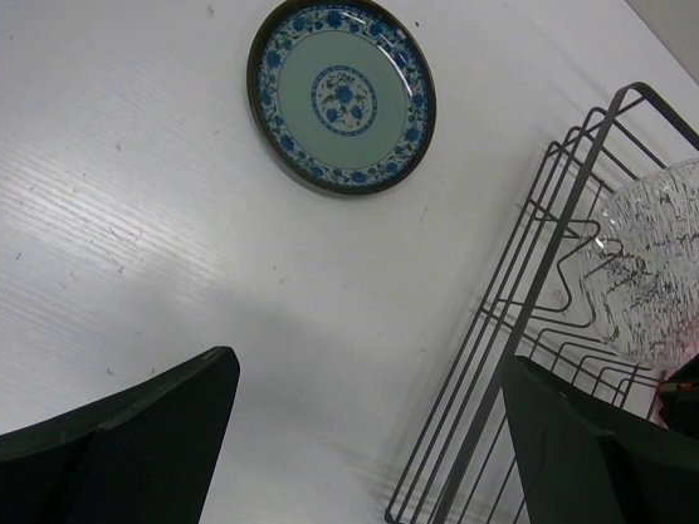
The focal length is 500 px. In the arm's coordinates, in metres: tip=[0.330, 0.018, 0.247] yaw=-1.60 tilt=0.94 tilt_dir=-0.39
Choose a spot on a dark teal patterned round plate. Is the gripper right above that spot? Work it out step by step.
Dark teal patterned round plate: at (341, 88)
Spot straight below the gripper: (240, 321)
Gap right in the image ~ 0.075 m
Gap up in the image ~ 0.179 m
Image right, in the arm's axes = (cos(yaw), sin(yaw)) = (cos(-1.60), sin(-1.60)) = (-0.029, -1.000)
Image up, in the arm's axes = (-sin(yaw), cos(yaw)) = (1.000, -0.029)
Move = gap right * image right + gap up * image up = 0.075 * (-0.029, -1.000) + 0.179 * (1.000, -0.029) = (0.177, -0.080) m
Goal = tip + move = (0.330, 0.018) + (0.177, -0.080) = (0.507, -0.062) m
Distance to move = sqrt(0.177**2 + (-0.080)**2) = 0.194 m
Lined up (within 0.02 m)? 0.194 >= 0.02, so no
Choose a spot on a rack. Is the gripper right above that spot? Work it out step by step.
Rack: at (458, 518)
Spot straight below the gripper: (240, 321)
Gap right in the image ~ 0.193 m
Gap up in the image ~ -0.184 m
Image right, in the arm's axes = (cos(yaw), sin(yaw)) = (cos(-1.60), sin(-1.60)) = (-0.029, -1.000)
Image up, in the arm's axes = (-sin(yaw), cos(yaw)) = (1.000, -0.029)
Move = gap right * image right + gap up * image up = 0.193 * (-0.029, -1.000) + (-0.184) * (1.000, -0.029) = (-0.190, -0.188) m
Goal = tip + move = (0.330, 0.018) + (-0.190, -0.188) = (0.140, -0.170) m
Distance to move = sqrt((-0.190)**2 + (-0.188)**2) = 0.267 m
Lined up (within 0.02 m)? 0.267 >= 0.02, so no
